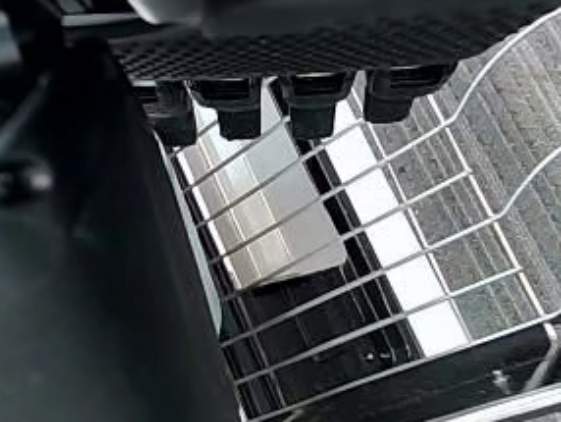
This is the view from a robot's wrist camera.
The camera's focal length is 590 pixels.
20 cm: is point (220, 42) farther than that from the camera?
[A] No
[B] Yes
A
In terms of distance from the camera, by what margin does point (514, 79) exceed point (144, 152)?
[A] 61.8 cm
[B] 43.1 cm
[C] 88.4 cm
A
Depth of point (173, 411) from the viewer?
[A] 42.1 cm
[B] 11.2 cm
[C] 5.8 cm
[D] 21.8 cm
C
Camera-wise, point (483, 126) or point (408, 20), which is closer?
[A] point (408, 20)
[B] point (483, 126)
A
